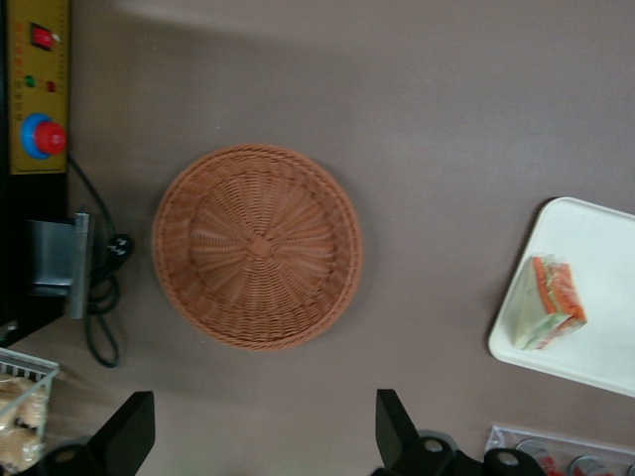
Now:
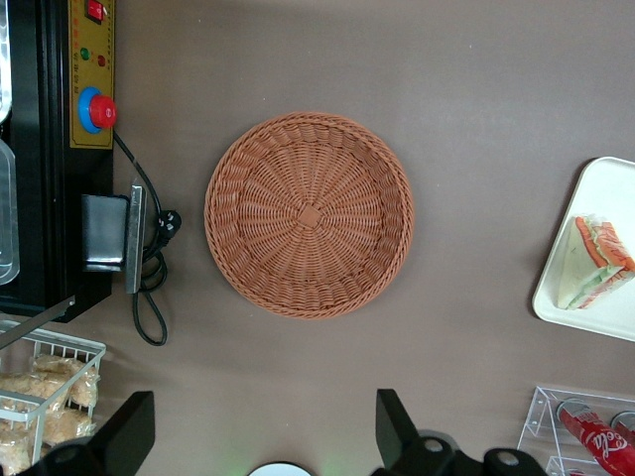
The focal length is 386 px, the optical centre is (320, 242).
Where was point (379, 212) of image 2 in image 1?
[331, 245]
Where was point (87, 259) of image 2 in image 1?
[34, 281]
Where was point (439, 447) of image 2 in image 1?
on the gripper
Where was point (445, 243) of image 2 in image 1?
[400, 278]
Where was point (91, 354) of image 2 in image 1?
[42, 374]
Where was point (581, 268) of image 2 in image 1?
[535, 311]
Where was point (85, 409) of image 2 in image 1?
[34, 428]
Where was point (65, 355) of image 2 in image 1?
[17, 374]
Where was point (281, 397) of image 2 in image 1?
[232, 424]
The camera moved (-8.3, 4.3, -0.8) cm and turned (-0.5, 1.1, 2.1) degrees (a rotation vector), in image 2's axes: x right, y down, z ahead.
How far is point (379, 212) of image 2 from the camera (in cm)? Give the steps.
Same point in image 1: (331, 245)
Lens distortion: small
Corrected for the turn = (331, 245) rotated by (0.5, -1.1, -2.1) degrees = (324, 241)
Parallax in x = 324 - 379 = -55 px
Pixels from centre = 324 - 320 = 4 px
Depth = (focal length * move right - pixels from centre * move ahead) / parallax = (386 * (-8.3) - 4 * (-0.8)) / (-55) = (-3203.8 - (-3.2)) / (-55) = -3200.6 / (-55) = 58.2 cm
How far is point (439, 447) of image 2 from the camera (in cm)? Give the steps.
Same point in image 1: it moves with the camera, so can't triangulate
Estimated depth: about 10.2 cm
